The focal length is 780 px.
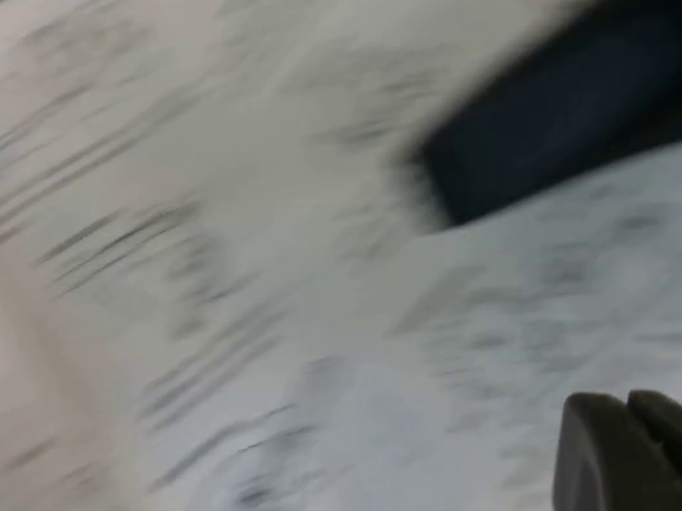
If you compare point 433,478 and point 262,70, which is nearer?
point 433,478

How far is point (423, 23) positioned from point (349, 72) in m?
0.060

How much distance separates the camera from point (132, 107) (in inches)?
12.04

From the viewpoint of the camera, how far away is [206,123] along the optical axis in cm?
30.9

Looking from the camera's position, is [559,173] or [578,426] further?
[559,173]

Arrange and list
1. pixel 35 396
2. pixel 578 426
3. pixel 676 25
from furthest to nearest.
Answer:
pixel 35 396 → pixel 676 25 → pixel 578 426

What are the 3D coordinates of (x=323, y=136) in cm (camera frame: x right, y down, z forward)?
(-0.7, -4.9, 31.7)

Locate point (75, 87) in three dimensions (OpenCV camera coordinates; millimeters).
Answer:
(-105, -67, 308)

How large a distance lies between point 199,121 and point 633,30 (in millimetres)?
182

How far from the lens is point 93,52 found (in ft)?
1.039

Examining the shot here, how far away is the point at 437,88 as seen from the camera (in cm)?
34.5

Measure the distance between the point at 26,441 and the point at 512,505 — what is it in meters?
0.153

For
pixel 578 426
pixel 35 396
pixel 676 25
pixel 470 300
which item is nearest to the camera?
pixel 578 426

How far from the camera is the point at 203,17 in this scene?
334mm

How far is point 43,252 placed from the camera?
0.885 feet

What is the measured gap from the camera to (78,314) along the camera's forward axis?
26.2 centimetres

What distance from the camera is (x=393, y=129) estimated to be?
0.326m

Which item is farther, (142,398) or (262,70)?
(262,70)

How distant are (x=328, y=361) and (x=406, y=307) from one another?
38 mm

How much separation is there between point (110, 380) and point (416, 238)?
12.5 centimetres

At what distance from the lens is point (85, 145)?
0.295 m

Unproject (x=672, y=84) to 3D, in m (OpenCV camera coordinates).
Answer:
(0.071, -0.037, 0.172)

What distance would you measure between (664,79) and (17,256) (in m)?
0.206
